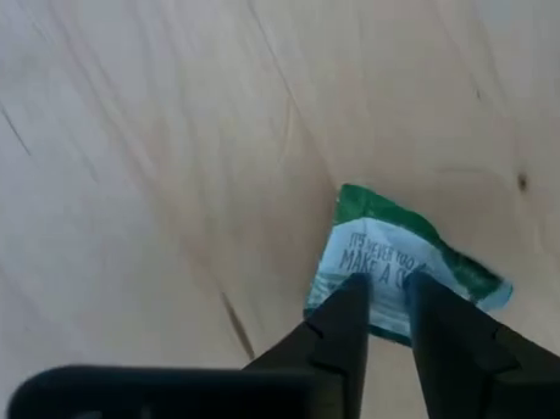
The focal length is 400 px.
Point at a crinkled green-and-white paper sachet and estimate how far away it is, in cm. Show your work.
Position in the image: (405, 263)
Endpoints: (324, 247), (505, 303)
Span in pixels = √((505 - 324)² + (303 - 247)²) = 189 px
Physical span ≈ 5.1 cm
Distance = focal length × physical span / span in pixels = 400 × 5.1 / 189 = 10.8 cm
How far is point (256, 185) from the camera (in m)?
0.097
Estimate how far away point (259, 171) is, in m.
0.096
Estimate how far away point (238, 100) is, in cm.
9.2
